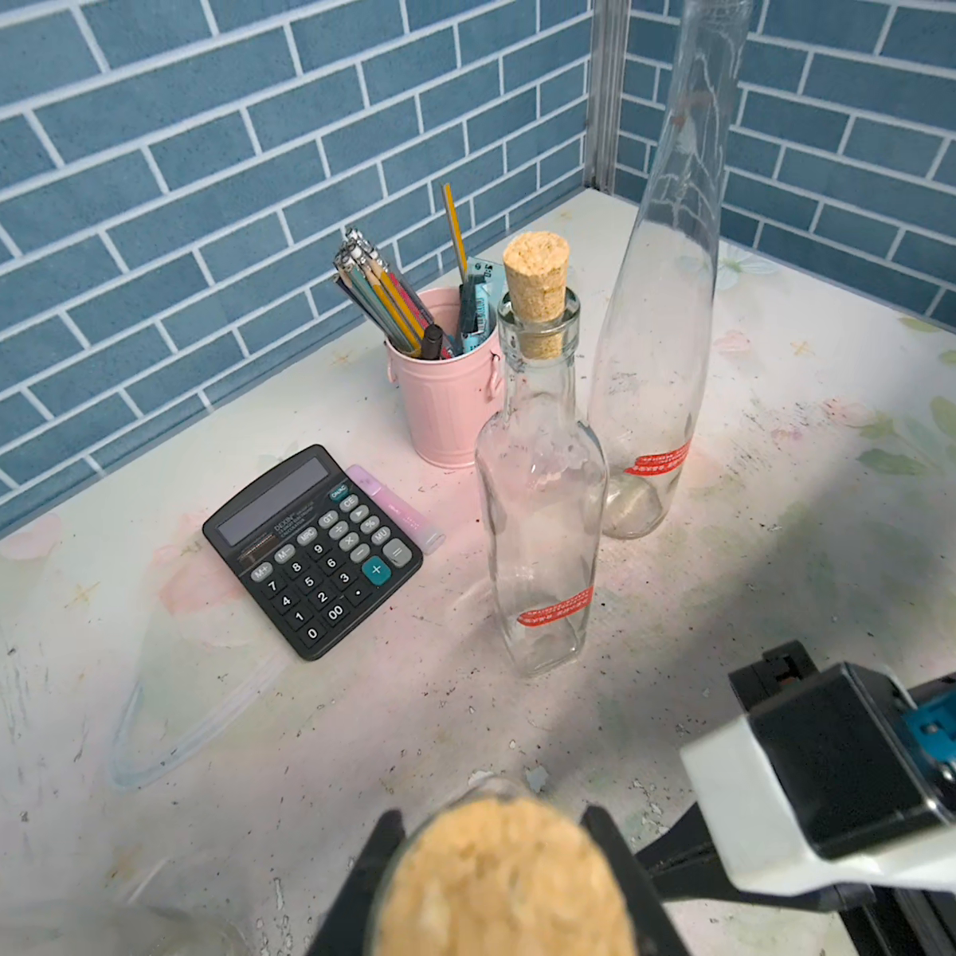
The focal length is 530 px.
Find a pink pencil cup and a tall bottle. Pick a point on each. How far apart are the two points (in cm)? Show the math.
Pink pencil cup: pixel (449, 405), depth ≈ 44.3 cm
Tall bottle: pixel (654, 330), depth ≈ 30.4 cm
Difference across the image ≈ 12.9 cm
Depth difference = 44.3 - 30.4 = 13.9 cm
Straight-line distance = √(difference across the image² + depth difference²) = √(12.9² + 13.9²) = 19.0 cm
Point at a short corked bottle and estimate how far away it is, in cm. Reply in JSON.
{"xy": [540, 511], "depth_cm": 24.8}
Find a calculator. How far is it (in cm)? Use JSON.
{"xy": [315, 550], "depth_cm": 42.9}
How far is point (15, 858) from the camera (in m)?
0.345
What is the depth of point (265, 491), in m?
0.445
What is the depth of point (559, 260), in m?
0.178
